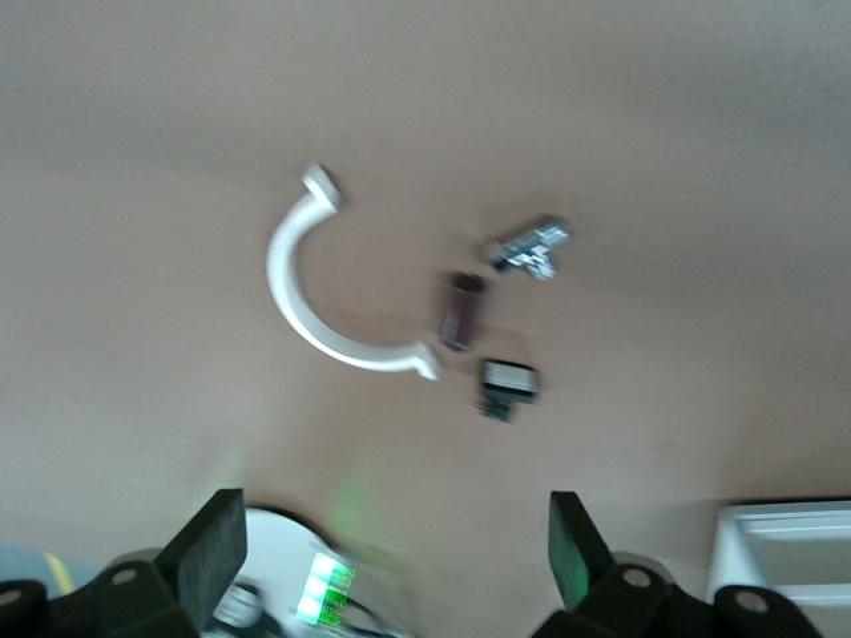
Q: What translation, sideways and vertical only, points the jaws at the white curved clamp? Measure in centimetres. Digits only. Use signs: + is right and up.
A: -7.1, +13.3
Q: Could you estimate how far the white curved clamp is from the camera? Measure in centimetres. Digits only.
A: 38.1
